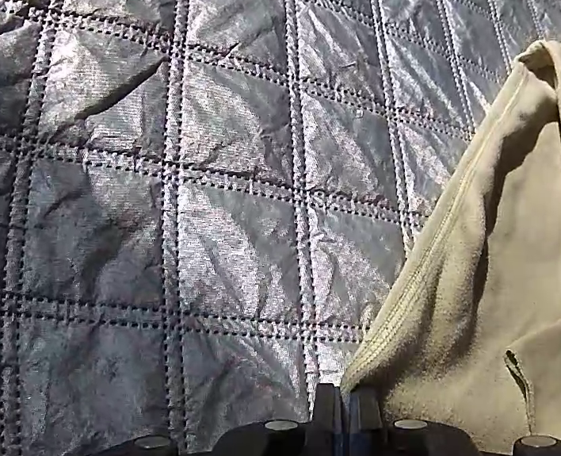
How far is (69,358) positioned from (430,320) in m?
0.148

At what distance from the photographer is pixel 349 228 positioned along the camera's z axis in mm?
308

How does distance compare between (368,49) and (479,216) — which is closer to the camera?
(479,216)

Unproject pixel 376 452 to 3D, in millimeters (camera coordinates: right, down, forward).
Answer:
(18, 42, 104)

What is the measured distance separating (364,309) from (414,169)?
3.90 inches

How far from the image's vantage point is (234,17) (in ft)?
1.027

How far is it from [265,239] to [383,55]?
164 mm

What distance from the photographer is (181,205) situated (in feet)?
0.875

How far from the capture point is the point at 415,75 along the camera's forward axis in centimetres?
37.4

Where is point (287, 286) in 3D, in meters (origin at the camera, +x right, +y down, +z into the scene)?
(0.003, 0.028, 0.279)

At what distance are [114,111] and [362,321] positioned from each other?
160 mm

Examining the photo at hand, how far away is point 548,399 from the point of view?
24.4 centimetres

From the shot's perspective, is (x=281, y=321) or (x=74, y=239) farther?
(x=281, y=321)

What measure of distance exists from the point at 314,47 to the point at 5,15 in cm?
17.7

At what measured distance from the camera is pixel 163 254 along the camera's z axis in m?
0.254

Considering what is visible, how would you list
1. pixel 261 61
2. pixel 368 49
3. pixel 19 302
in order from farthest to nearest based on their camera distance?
pixel 368 49
pixel 261 61
pixel 19 302

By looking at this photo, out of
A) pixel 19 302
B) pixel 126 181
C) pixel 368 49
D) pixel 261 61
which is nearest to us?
pixel 19 302

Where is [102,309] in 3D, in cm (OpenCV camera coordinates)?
(-7.4, 3.3, 23.2)

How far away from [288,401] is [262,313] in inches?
1.65

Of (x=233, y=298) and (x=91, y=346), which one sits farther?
(x=233, y=298)

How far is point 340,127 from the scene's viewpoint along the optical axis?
1.070ft

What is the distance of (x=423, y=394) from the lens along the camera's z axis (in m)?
0.221

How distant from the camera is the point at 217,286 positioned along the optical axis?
261 millimetres
